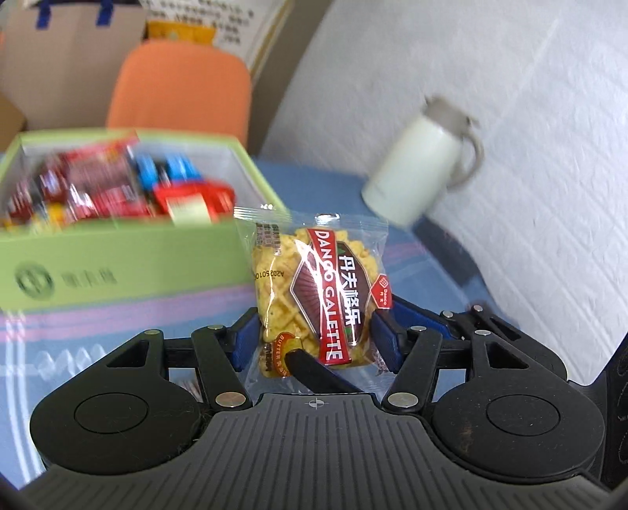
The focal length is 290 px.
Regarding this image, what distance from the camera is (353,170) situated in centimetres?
79.0

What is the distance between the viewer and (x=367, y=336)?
138 millimetres

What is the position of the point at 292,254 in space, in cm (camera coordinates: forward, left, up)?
(13.9, 1.3, -0.3)

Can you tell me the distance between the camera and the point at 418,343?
0.090m

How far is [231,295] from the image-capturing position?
282mm

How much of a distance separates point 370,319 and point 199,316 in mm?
175

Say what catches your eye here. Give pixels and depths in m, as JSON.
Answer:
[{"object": "white lidded jug", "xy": [424, 165], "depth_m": 0.488}, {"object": "green snack box", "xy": [118, 251], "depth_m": 0.178}, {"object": "orange chair", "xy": [181, 86], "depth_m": 0.553}]

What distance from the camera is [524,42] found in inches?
14.79

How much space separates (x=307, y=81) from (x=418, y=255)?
767 mm

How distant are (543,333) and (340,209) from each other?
1.522ft

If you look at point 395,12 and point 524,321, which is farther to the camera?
point 395,12

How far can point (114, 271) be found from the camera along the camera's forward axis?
187mm

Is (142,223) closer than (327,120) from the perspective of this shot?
Yes

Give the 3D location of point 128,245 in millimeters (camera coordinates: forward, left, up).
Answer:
(180, 138, 1)

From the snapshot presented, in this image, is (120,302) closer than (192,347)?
No

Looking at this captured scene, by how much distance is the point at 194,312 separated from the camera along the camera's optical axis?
0.247 metres

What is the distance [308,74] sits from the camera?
0.923 metres

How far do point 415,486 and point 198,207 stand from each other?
25.4cm
